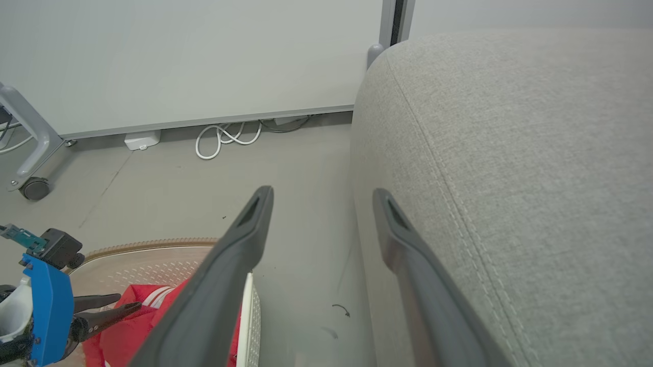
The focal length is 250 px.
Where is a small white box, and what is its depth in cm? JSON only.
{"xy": [143, 140], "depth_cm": 75.2}
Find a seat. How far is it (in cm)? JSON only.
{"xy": [510, 152], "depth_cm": 16.6}
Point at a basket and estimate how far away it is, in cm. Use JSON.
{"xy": [148, 260], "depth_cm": 36.7}
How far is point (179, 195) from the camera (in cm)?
62.3
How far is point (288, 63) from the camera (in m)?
0.620
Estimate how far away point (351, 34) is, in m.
0.582
